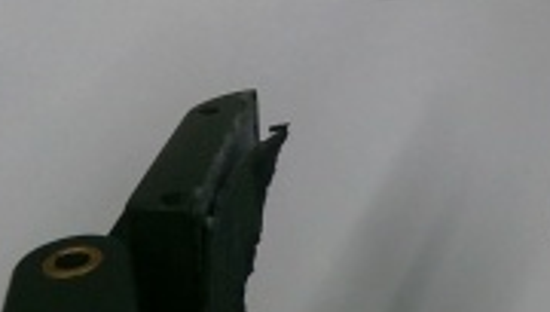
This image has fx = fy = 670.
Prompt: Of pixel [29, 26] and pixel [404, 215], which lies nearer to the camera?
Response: pixel [404, 215]

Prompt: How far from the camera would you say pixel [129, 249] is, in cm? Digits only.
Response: 7.4

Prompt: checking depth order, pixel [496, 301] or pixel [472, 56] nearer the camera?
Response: pixel [496, 301]

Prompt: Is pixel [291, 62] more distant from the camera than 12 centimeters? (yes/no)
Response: Yes

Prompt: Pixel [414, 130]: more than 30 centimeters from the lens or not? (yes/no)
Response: No

